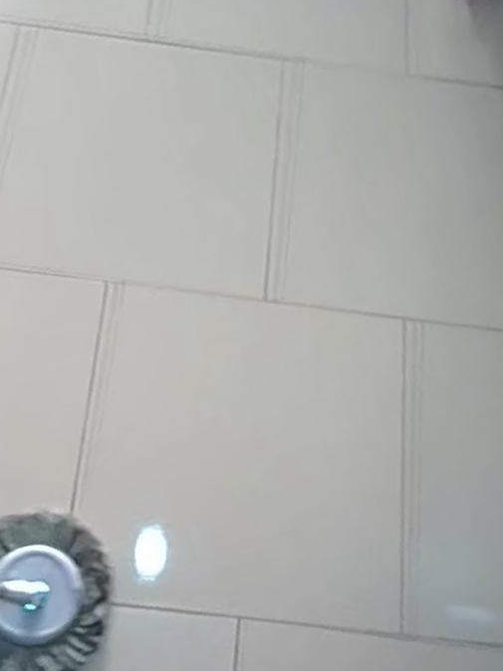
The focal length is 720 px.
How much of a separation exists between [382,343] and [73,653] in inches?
32.00

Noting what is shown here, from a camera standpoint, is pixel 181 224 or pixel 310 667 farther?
pixel 181 224

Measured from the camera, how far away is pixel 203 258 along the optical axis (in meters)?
1.623

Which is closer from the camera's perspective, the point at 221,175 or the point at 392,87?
the point at 221,175

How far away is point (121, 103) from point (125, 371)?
624mm

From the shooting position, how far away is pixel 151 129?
1624 millimetres

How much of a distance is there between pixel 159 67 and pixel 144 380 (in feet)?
2.301

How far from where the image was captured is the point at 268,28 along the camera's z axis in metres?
2.132

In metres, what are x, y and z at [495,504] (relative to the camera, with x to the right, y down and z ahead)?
(0.521, 0.365, 1.588)

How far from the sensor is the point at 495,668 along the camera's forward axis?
126.0 cm

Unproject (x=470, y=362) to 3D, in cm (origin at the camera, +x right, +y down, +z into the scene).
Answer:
(47.8, 6.2, 163.1)

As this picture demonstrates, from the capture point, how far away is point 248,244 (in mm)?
1600

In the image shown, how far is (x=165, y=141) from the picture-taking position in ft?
5.307

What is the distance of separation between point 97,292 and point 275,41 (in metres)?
1.139

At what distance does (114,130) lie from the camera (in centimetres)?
162.5

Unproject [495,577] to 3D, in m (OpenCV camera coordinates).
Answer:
(0.508, 0.510, 1.544)

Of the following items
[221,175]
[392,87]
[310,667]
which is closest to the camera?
[310,667]

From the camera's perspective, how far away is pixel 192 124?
5.252 feet

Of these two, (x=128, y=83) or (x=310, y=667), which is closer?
(x=310, y=667)

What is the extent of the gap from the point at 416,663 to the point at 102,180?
1.172 metres

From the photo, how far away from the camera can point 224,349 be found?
145.6 cm

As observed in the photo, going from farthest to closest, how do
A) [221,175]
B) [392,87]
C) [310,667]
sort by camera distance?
[392,87], [221,175], [310,667]

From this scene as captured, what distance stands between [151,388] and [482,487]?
757mm
